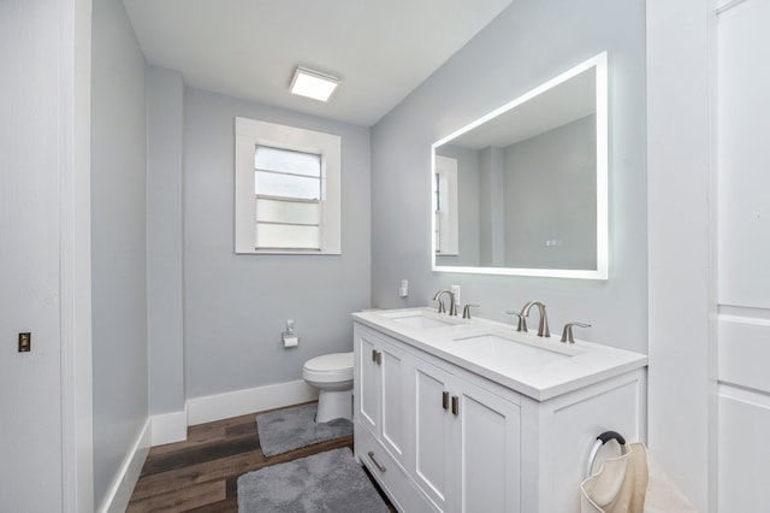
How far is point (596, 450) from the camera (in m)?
0.922
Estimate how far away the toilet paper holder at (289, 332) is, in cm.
264.3
